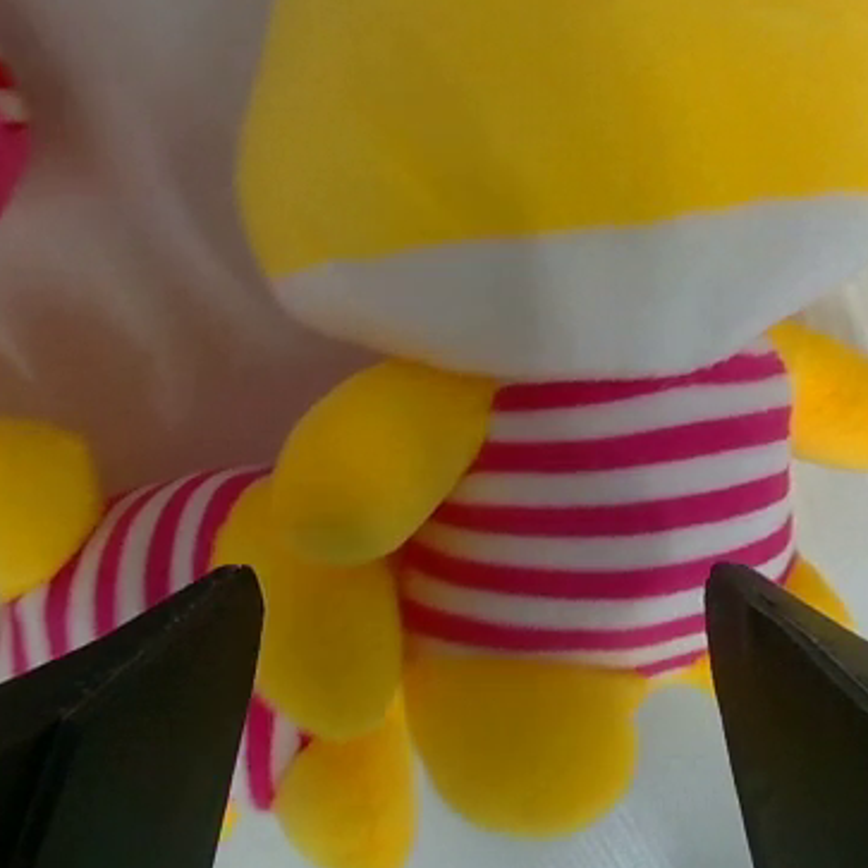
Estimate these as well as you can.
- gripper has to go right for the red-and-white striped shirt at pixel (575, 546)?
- yes
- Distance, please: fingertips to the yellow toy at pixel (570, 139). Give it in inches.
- 2.7 in
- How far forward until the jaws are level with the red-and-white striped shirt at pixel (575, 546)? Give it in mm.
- 13 mm
